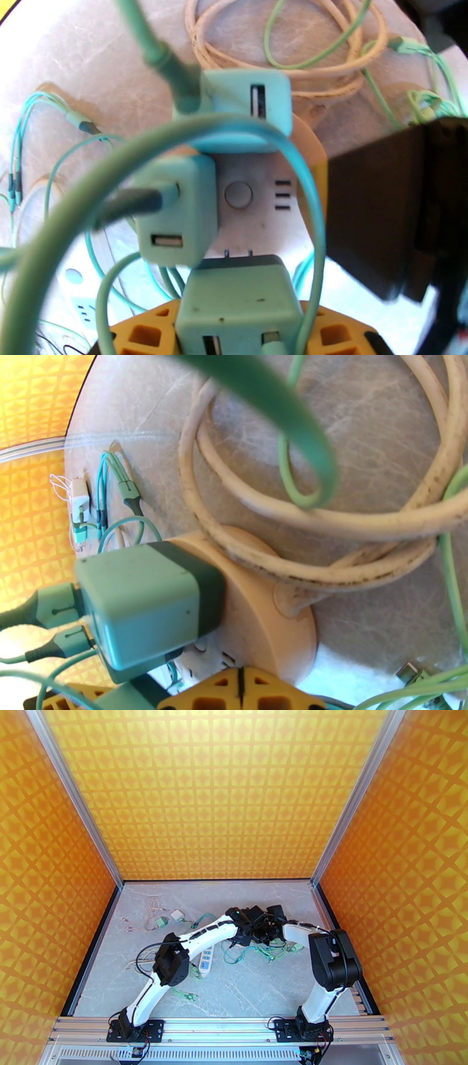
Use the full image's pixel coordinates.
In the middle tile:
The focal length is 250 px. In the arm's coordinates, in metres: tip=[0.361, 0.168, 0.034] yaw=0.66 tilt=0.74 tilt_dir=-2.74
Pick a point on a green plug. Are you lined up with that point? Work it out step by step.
Green plug: pixel (140, 605)
Where the gripper would land, going straight down: (287, 636)
Gap right in the image ≈ -0.012 m
Gap up in the image ≈ 0.038 m
Image right, in the arm's axes = (cos(yaw), sin(yaw)) = (cos(0.66), sin(0.66)) = (0.790, 0.613)
Image up, in the arm's axes = (-sin(yaw), cos(yaw)) = (-0.613, 0.790)
Move = gap right * image right + gap up * image up = -0.012 * (0.790, 0.613) + 0.038 * (-0.613, 0.790) = (-0.033, 0.023) m
Goal = tip + move = (0.361, 0.168) + (-0.033, 0.023) = (0.328, 0.191) m
Length of the move = sqrt((-0.033)^2 + 0.023^2) = 0.040 m
Lined up (within 0.02 m)? 0.040 >= 0.02, so no
